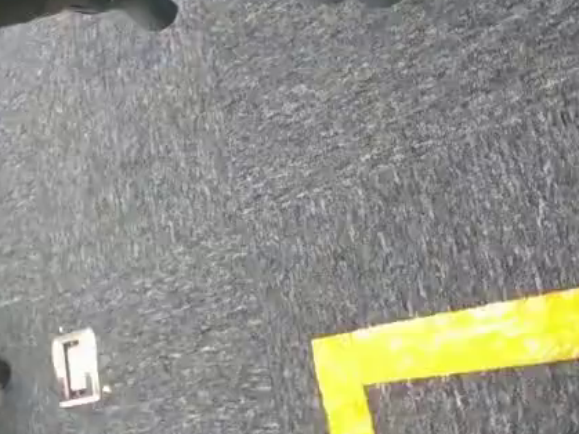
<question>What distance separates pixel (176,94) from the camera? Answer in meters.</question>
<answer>0.828 metres, roughly.</answer>
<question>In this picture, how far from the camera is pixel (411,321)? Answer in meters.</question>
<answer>That's 0.613 metres.</answer>
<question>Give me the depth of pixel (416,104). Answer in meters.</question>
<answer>Somewhere near 0.615 metres.</answer>
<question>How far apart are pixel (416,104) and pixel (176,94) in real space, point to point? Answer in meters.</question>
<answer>Straight line: 0.365 metres.</answer>
